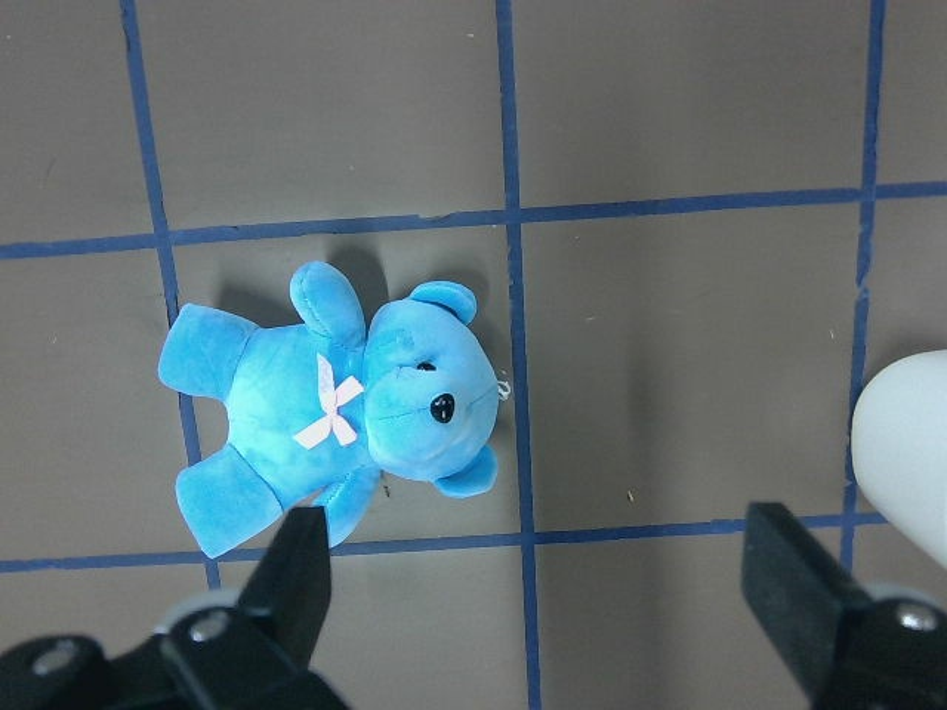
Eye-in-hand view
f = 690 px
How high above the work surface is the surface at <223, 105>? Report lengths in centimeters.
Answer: 0.0
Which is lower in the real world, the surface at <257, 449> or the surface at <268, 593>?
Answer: surface at <257, 449>
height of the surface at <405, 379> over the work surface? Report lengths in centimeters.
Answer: 7.3
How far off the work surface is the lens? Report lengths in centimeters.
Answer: 47.3
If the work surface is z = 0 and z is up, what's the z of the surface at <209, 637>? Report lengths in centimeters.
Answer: 37.8
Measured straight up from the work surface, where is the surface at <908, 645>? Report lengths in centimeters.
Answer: 37.8
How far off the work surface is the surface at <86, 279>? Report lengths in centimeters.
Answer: 0.0
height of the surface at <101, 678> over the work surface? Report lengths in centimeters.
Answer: 38.0
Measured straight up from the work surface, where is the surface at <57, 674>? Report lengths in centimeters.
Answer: 38.5
